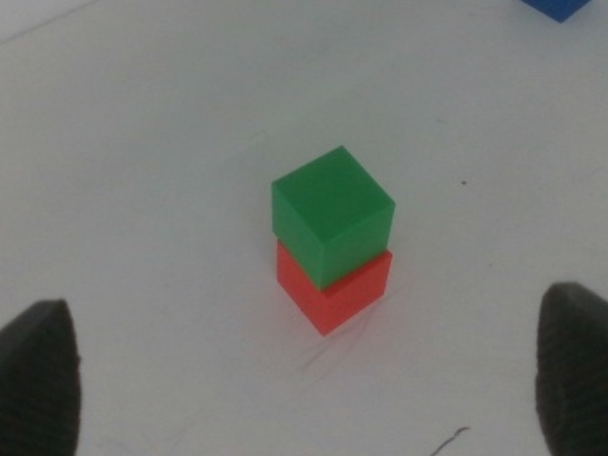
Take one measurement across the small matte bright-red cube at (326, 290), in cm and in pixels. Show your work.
True span ≈ 6.4 cm
Edges: (281, 286), (380, 295)
Span in pixels = sqrt((380 - 281)^2 + (295 - 286)^2) = 99 px
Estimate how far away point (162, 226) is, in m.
0.536
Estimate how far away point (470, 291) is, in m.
0.496
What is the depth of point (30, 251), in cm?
52.5
